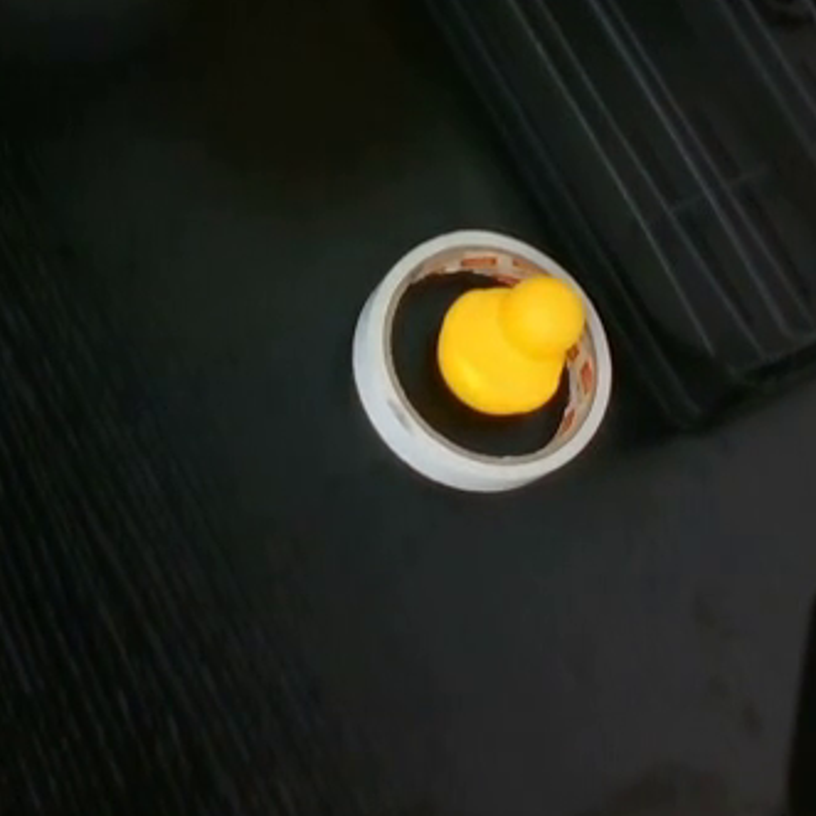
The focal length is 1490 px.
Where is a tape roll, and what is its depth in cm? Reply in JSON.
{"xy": [469, 252], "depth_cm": 54.1}
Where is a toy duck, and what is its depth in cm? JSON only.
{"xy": [504, 346], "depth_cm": 51.8}
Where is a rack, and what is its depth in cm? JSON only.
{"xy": [755, 62], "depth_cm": 47.1}
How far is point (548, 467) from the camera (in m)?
0.51
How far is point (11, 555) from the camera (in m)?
0.47
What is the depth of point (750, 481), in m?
0.56
